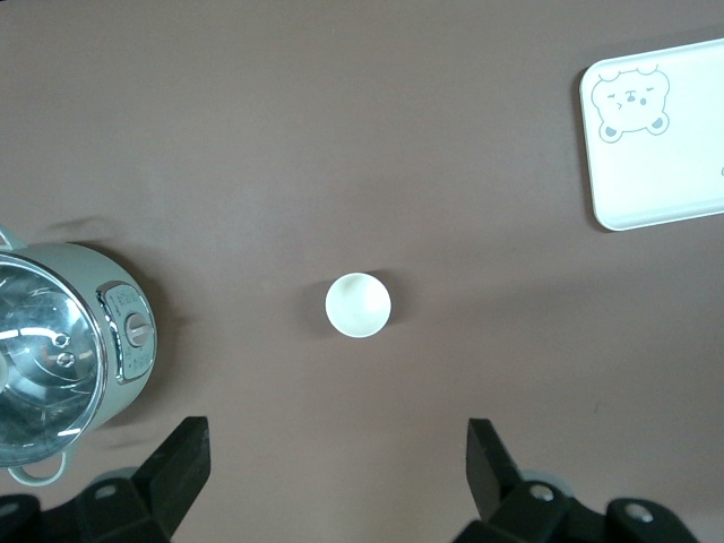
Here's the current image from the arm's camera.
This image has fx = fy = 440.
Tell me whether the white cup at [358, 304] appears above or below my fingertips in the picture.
above
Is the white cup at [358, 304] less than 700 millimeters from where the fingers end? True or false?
true
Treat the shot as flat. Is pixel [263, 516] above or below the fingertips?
below
